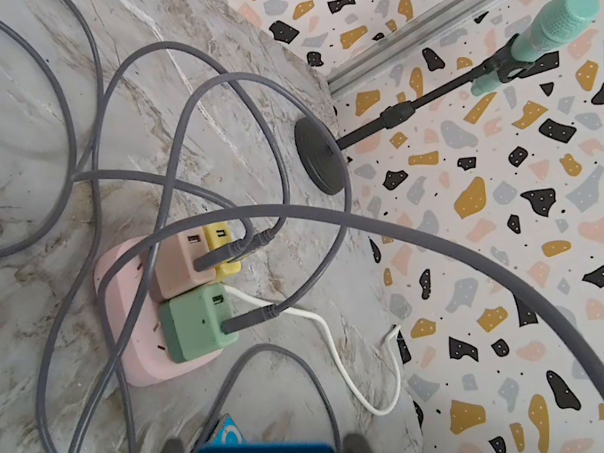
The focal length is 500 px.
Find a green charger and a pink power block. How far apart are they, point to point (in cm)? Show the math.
Green charger: pixel (194, 315), depth ~ 33.2 cm
Pink power block: pixel (149, 364), depth ~ 33.4 cm
Gap across the image ~ 4.3 cm
Depth gap = 33.4 - 33.2 = 0.2 cm
Total distance = sqrt(gap across the image**2 + depth gap**2) = sqrt(4.3**2 + 0.2**2) = 4.3 cm
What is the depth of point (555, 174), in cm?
68.4
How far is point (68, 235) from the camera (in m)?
0.358
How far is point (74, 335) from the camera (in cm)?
33.3
